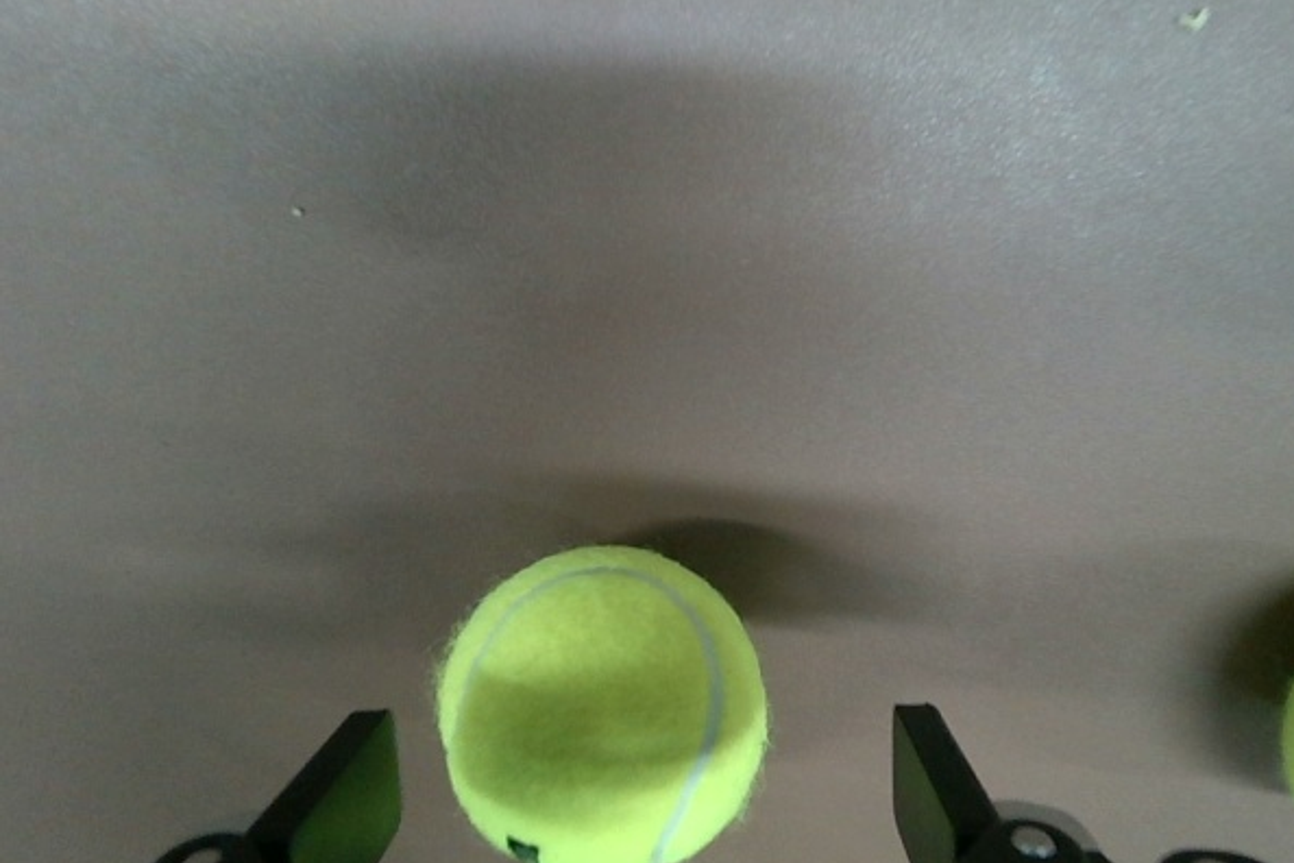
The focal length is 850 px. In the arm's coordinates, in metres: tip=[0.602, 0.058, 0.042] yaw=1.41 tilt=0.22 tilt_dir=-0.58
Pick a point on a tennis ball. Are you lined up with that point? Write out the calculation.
Tennis ball: pixel (602, 718)
Going straight down, the gripper lands at: (646, 724)
Gap right in the image ≈ -0.006 m
Gap up in the image ≈ 0.010 m
Image right, in the arm's axes = (cos(yaw), sin(yaw)) = (cos(1.41), sin(1.41)) = (0.160, 0.987)
Image up, in the arm's axes = (-sin(yaw), cos(yaw)) = (-0.987, 0.160)
Move = gap right · image right + gap up · image up = -0.006 · (0.160, 0.987) + 0.010 · (-0.987, 0.160) = (-0.011, -0.004) m
Goal = tip + move = (0.602, 0.058) + (-0.011, -0.004) = (0.591, 0.054) m
Length of the move = √((-0.011)² + (-0.004)²) = 0.012 m
Lined up (within 0.02 m)? 0.012 < 0.02, so yes
